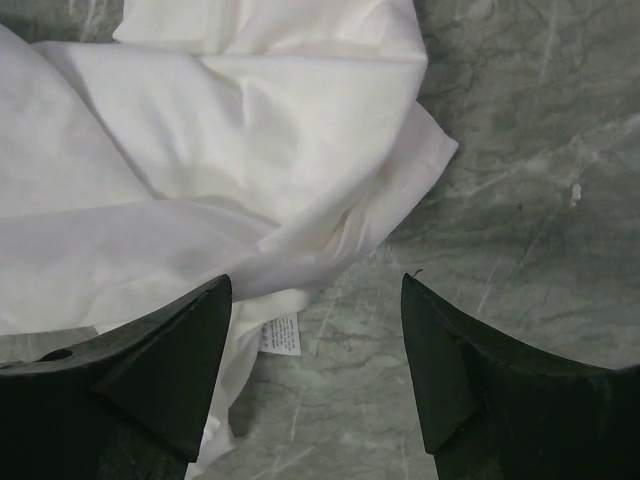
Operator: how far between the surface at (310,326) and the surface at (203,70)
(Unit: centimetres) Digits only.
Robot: 14.1
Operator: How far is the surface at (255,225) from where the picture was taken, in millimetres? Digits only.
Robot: 164
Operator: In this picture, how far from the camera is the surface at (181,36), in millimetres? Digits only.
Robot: 184
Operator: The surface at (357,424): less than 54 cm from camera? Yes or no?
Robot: yes
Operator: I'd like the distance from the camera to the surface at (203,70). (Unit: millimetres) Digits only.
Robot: 169
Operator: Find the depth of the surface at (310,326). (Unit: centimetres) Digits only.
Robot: 22.3
